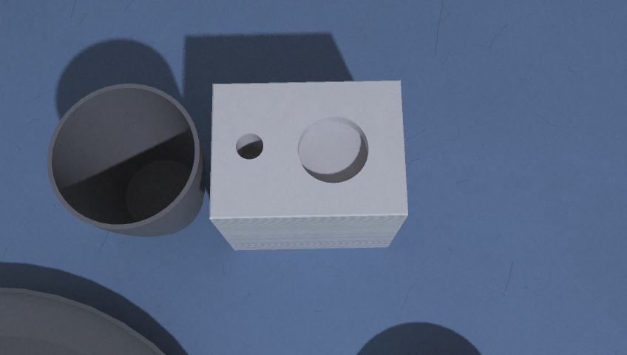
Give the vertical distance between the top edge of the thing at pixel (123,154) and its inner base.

Roughly 60 mm.

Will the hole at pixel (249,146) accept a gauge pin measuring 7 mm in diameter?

Yes.

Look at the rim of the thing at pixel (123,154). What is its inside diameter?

Roughly 49 mm.

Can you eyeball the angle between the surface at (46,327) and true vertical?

Roughly 68°.

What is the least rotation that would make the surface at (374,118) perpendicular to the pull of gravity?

Roughly 0°.

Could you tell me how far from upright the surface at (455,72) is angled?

Roughly 90°.

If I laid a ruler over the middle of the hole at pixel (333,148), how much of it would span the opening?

Roughly 24 mm.

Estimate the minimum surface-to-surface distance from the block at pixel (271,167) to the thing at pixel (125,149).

Roughly 5 mm.

